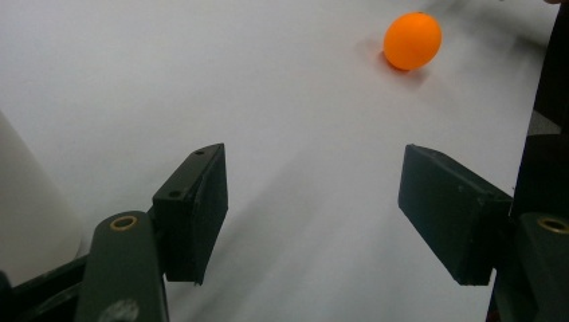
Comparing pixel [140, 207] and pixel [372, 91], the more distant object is pixel [372, 91].
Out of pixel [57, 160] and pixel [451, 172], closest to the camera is pixel [451, 172].
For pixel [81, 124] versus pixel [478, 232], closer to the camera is pixel [478, 232].
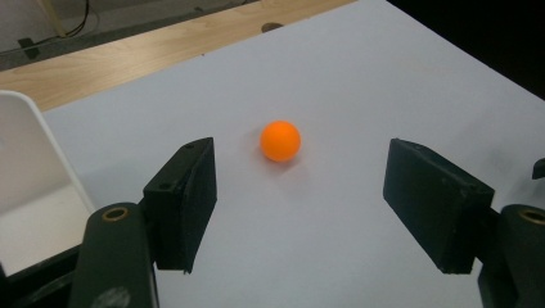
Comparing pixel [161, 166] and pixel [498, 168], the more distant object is pixel [498, 168].
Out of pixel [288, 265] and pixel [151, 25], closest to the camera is pixel [288, 265].
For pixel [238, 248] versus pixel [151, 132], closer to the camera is pixel [238, 248].
